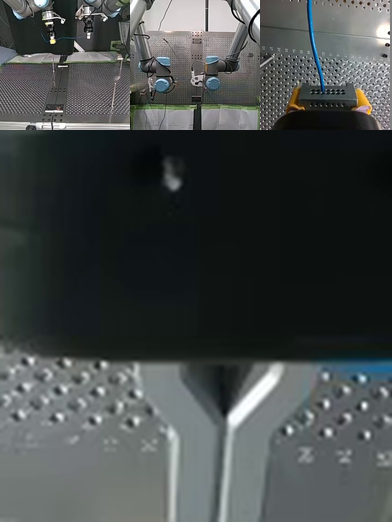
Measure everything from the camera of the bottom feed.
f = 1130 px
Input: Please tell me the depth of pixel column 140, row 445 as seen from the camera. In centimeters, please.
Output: approx. 57.5 cm
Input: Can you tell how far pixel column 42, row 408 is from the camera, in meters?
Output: approx. 0.590 m
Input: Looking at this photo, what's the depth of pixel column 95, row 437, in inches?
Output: approx. 22.7 in
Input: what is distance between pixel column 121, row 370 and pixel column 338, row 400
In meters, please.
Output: approx. 0.117 m
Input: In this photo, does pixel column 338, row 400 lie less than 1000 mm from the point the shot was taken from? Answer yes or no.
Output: yes
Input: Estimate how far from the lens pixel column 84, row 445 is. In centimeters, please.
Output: approx. 57.3 cm
